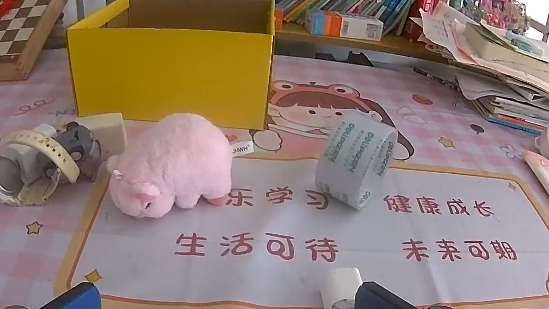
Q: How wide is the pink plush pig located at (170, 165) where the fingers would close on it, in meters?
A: Just about 0.073 m.
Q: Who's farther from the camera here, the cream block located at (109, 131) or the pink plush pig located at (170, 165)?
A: I think the cream block.
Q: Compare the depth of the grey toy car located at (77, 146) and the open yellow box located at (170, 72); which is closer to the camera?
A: The grey toy car is closer.
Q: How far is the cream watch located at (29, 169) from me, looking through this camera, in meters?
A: Around 0.358 m.
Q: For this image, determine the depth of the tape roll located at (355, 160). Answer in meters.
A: That's 0.316 m.
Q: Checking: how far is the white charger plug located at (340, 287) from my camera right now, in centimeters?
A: 26.0 cm, roughly.
